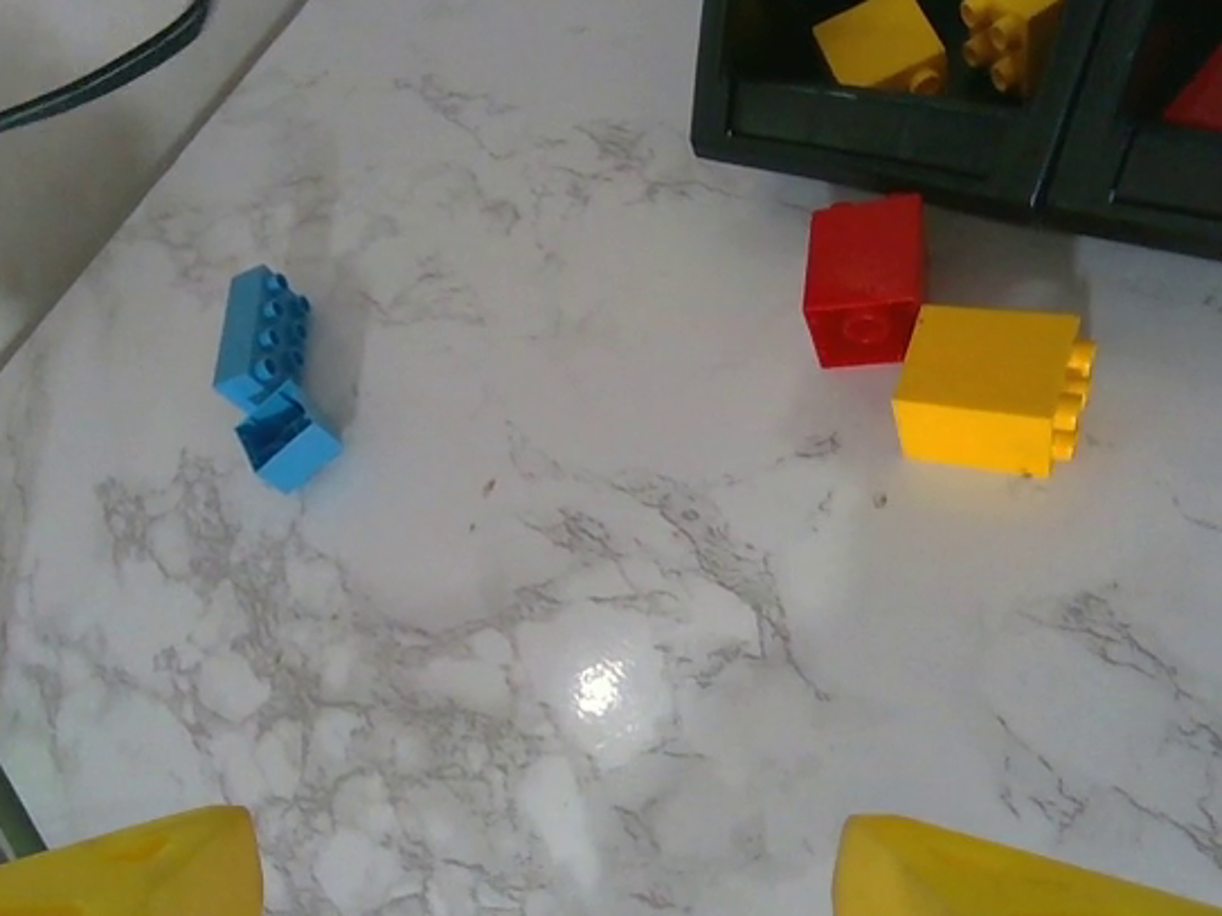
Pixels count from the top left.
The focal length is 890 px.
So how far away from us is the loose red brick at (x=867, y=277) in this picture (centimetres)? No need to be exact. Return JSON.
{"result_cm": 25}
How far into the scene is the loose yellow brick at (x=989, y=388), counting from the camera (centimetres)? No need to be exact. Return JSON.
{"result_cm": 22}
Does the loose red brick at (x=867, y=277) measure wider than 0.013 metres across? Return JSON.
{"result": true}
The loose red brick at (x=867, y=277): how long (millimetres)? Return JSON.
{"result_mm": 48}
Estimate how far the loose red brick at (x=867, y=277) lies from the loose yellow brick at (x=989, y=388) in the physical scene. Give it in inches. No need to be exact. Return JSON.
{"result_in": 2}
